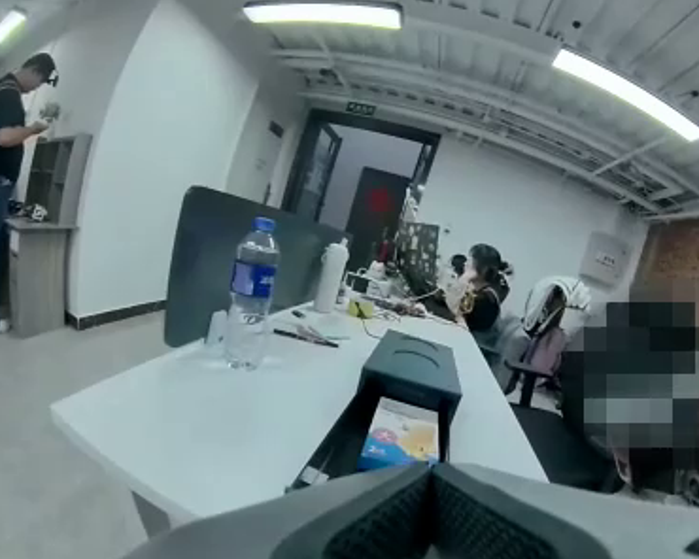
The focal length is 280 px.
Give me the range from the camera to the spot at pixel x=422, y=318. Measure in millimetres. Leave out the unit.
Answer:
1163
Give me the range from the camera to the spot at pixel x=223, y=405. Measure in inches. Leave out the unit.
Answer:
13.7
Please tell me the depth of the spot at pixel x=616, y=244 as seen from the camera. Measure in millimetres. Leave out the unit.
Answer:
2858
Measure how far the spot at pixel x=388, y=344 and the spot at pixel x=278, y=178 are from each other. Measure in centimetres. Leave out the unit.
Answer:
393.3
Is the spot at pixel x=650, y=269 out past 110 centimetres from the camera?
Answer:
Yes.
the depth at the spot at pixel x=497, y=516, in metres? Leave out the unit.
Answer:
0.050
